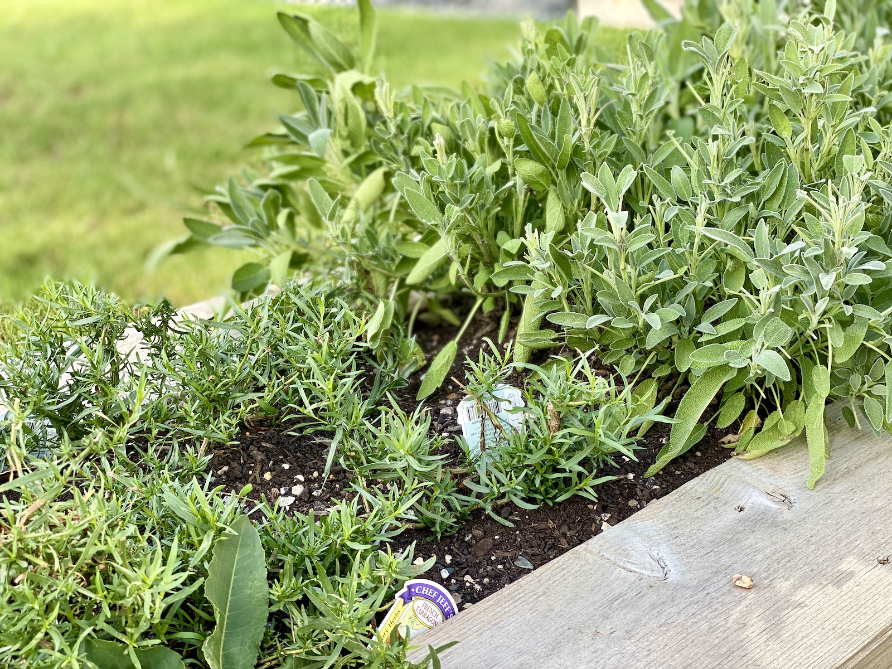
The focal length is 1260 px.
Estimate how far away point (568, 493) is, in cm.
81.9
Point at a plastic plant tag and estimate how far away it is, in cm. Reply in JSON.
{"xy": [417, 609], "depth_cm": 76.3}
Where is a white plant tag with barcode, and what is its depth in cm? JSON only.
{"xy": [484, 421], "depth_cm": 84.9}
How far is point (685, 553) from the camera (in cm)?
79.7
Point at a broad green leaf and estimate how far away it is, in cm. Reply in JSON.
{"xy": [691, 413], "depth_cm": 86.5}
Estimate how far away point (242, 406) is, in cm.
85.4
